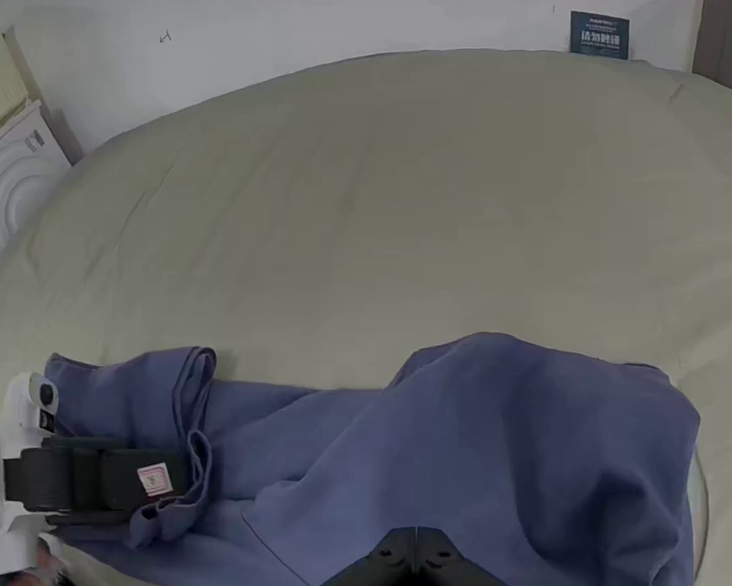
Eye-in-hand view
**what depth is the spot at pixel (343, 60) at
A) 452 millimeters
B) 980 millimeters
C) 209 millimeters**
B

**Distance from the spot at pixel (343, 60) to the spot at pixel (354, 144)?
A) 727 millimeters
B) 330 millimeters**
A

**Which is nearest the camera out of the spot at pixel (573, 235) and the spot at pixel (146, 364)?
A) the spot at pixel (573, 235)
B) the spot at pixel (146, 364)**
B

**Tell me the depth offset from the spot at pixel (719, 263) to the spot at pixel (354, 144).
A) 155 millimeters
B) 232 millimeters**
B

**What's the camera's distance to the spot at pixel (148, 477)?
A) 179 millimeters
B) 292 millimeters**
A

